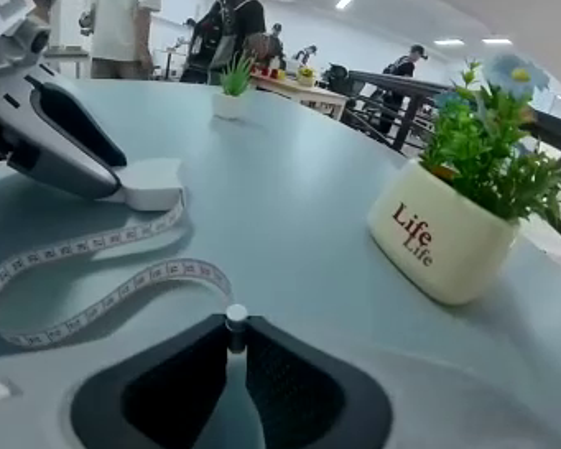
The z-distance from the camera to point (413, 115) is 124.5 centimeters.
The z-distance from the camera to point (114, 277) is 12.4 centimeters.
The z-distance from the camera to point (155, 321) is 11.5 centimeters.
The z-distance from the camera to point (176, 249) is 15.7 centimeters.
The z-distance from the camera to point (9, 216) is 12.1 centimeters.
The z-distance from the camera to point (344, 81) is 244.1 centimeters.
